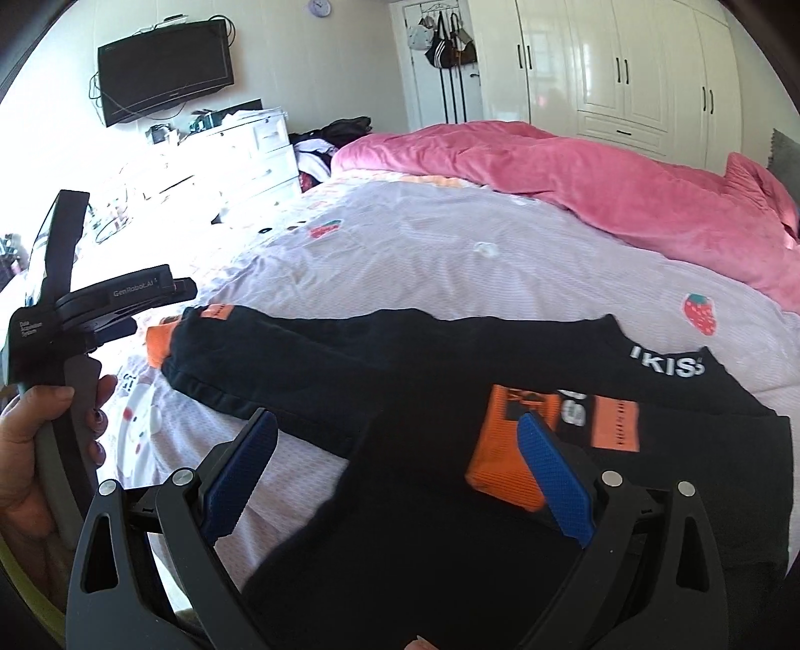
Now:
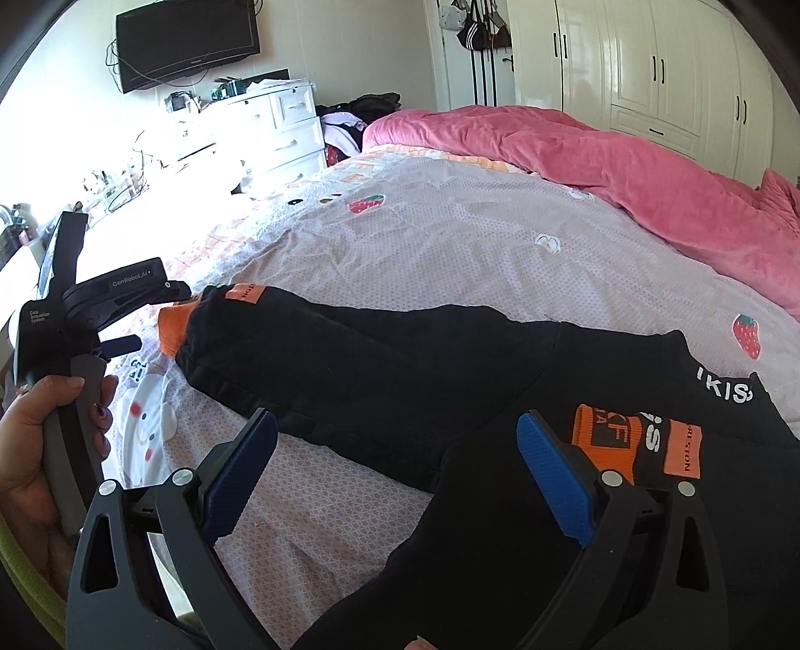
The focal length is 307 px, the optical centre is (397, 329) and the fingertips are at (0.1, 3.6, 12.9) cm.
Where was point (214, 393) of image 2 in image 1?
[191, 393]
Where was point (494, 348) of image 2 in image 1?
[417, 342]
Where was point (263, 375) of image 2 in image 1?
[229, 376]
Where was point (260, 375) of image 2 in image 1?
[226, 375]
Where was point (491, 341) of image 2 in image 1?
[418, 337]
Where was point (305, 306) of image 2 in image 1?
[266, 319]
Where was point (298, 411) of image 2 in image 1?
[256, 401]
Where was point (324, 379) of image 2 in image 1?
[277, 375]
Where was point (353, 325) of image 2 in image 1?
[302, 332]
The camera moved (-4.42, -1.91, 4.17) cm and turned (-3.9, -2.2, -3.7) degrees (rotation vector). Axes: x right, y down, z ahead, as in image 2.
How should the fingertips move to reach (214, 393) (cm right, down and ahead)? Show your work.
Match in image 1: (191, 393)
Lens distortion: large, but it mostly cancels out here
Corrected for the turn = (191, 393) rotated by (3.9, 2.2, 3.7) degrees = (207, 358)
Parallax in y = 358 - 393 = -35 px
Pixels from centre = 358 - 329 = 29 px
Depth = (focal length * move down - pixels from centre * move ahead) / parallax = (307 * (-1.91) - 29 * 4.17) / (-35) = (-586.37 - 120.93) / (-35) = -707.3 / (-35) = 20.2 cm
Right of the camera: about -14.1 cm
Down from the camera: about 5.0 cm
Offset = (right, down, depth) - fingertips = (-14.1, 5.0, 20.2) - (0.1, 3.6, 12.9) = (-14.2, 1.4, 7.3) cm
If I closed now, would that point be between the fingertips? no
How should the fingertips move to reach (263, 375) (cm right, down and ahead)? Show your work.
Match in image 1: (229, 376)
Lens distortion: large, but it mostly cancels out here
Corrected for the turn = (229, 376) rotated by (3.9, 2.2, 3.7) degrees = (243, 344)
Parallax in y = 344 - 375 = -31 px
Pixels from centre = 344 - 329 = 15 px
Depth = (focal length * move down - pixels from centre * move ahead) / parallax = (307 * (-1.91) - 15 * 4.17) / (-31) = (-586.37 - 62.55) / (-31) = -648.92 / (-31) = 20.9 cm
Right of the camera: about -9.9 cm
Down from the camera: about 3.4 cm
Offset = (right, down, depth) - fingertips = (-9.9, 3.4, 20.9) - (0.1, 3.6, 12.9) = (-10.0, -0.2, 8.0) cm
If I closed now, would that point be between the fingertips? no
